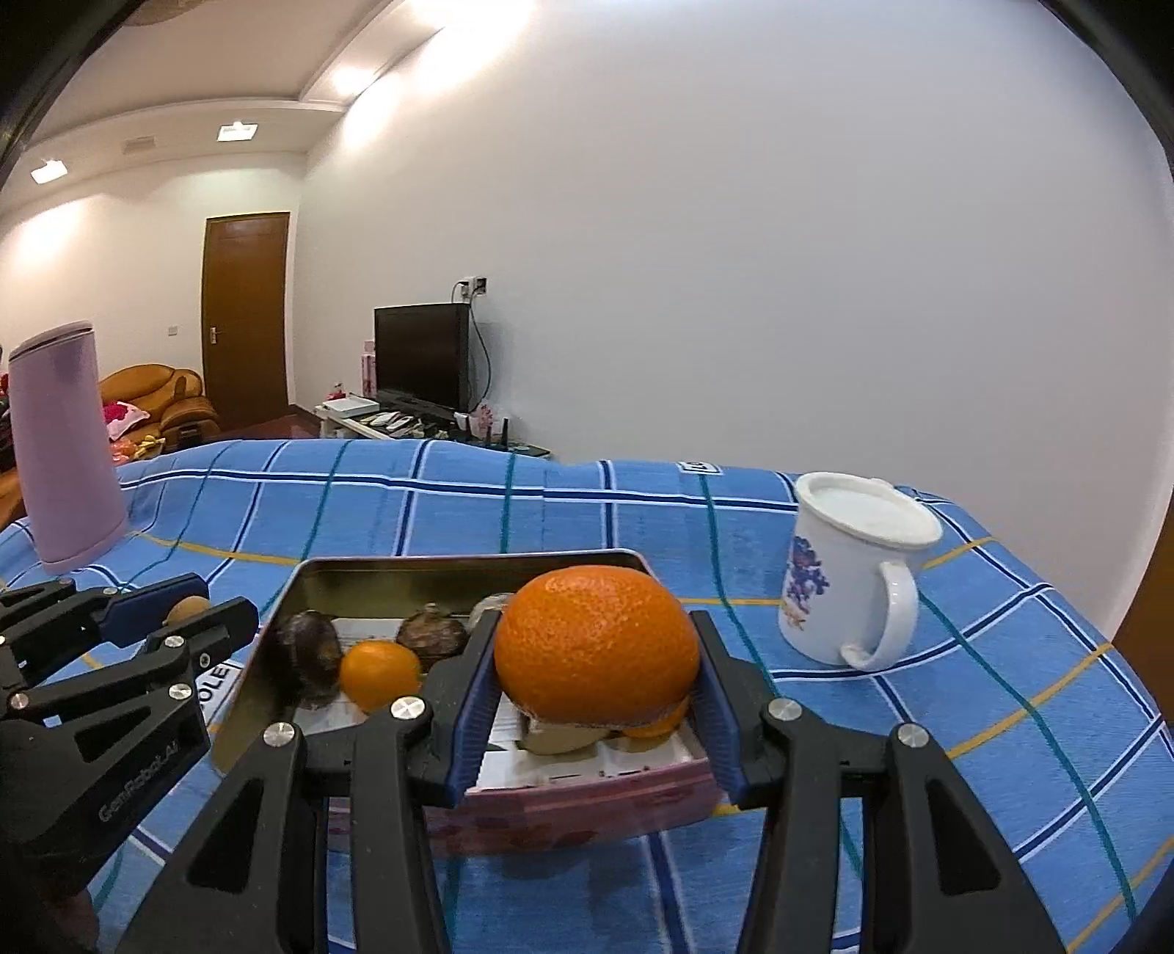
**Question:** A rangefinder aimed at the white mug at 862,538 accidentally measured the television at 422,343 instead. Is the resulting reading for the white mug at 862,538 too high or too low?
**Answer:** Too high

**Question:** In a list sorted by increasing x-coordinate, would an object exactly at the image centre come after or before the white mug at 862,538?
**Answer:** Before

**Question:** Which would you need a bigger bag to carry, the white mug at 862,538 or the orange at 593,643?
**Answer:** The white mug

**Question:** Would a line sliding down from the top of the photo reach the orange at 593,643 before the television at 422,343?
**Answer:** No

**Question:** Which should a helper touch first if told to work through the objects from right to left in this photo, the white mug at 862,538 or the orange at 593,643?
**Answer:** The white mug

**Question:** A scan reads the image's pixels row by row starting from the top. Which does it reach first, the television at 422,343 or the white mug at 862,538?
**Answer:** The television

